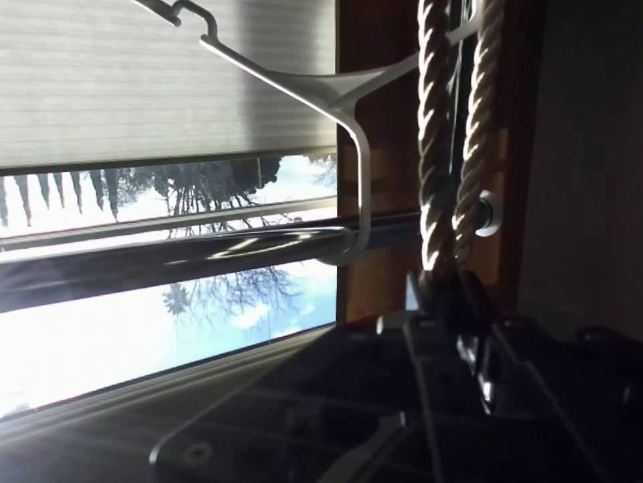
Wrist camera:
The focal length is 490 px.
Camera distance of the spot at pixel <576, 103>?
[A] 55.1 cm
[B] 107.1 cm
B
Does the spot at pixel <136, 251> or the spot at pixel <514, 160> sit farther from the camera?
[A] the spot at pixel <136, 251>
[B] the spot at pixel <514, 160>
B
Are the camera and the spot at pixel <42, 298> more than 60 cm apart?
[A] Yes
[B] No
B
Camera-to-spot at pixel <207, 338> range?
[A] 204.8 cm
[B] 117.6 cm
B
